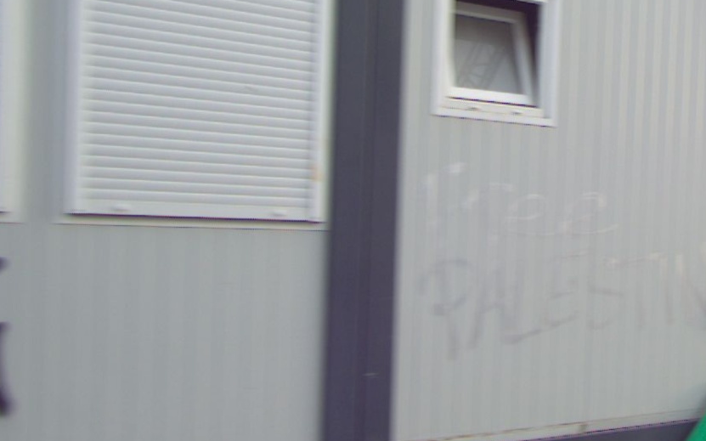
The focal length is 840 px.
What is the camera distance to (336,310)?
3571 millimetres

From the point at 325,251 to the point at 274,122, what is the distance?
545 millimetres

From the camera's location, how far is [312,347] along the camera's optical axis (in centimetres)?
363

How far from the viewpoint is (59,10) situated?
325cm

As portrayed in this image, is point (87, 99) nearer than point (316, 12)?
Yes

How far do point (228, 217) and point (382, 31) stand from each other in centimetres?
100

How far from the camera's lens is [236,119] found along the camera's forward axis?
3463 millimetres

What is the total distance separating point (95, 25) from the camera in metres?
3.30

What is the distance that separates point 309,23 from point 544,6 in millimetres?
1168

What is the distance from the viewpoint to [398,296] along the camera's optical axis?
3.73m

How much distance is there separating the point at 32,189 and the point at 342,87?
3.94 ft

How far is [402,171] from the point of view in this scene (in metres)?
3.73

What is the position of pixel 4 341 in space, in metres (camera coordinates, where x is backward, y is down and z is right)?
(-3.24, 0.41, -1.19)

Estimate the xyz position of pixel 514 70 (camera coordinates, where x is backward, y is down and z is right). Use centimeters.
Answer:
(-406, -71, 79)

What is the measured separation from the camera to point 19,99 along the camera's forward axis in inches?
127

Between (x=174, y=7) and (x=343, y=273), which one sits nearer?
(x=174, y=7)

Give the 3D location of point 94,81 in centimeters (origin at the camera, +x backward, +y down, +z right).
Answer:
(-328, -48, -90)

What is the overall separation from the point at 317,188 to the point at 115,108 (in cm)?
80

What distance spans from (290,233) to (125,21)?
0.97 m

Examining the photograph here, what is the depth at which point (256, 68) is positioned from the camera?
3495 millimetres

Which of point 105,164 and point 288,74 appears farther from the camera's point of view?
point 288,74
